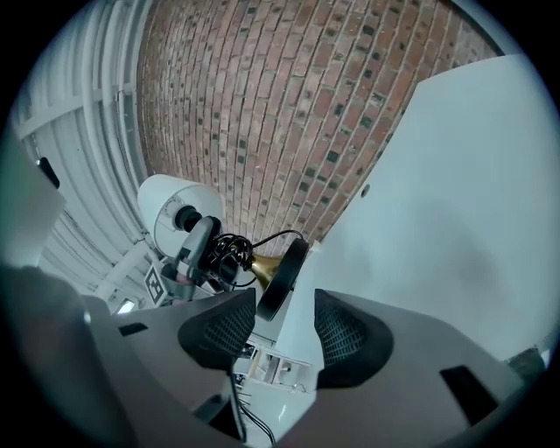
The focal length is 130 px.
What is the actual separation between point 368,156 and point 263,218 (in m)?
0.655

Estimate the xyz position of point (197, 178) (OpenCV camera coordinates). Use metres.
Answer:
(-0.596, -0.325, 0.814)

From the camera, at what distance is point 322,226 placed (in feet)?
2.371

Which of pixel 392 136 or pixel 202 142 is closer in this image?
pixel 392 136

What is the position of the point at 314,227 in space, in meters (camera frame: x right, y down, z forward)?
(0.190, 0.022, 0.752)

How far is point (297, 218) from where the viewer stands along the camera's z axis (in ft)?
2.461

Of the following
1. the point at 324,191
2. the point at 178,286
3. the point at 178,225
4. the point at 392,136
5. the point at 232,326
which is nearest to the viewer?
the point at 232,326

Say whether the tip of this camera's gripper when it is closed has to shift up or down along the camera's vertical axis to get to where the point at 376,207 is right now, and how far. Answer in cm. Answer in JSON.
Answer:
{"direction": "up", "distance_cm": 10.4}

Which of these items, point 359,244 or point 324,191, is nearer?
point 359,244

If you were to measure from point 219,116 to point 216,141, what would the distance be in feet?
0.428

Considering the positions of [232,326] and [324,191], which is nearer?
[232,326]

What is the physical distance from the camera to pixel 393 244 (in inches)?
9.54

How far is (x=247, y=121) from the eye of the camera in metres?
0.500

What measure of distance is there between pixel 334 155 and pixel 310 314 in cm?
66.2

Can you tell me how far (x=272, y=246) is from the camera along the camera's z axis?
39.24 inches

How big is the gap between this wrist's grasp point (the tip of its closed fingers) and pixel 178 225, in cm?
22.6

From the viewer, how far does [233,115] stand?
1.633ft

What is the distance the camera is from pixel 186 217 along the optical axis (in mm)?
216

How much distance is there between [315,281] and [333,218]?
334 mm

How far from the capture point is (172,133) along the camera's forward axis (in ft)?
2.092

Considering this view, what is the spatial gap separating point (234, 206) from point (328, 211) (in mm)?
598

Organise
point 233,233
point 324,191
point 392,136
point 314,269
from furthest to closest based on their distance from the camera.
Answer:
point 233,233 → point 314,269 → point 324,191 → point 392,136

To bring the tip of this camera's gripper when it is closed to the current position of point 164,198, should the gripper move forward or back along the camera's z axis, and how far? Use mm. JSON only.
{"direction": "forward", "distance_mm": 63}

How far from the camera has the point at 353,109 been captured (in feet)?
1.162

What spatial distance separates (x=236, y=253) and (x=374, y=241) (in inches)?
13.38

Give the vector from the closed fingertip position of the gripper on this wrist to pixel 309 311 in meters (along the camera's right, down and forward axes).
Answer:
(0.125, 0.320, 0.395)

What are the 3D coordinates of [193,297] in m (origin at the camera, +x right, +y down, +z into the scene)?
(-0.141, 0.117, 0.174)
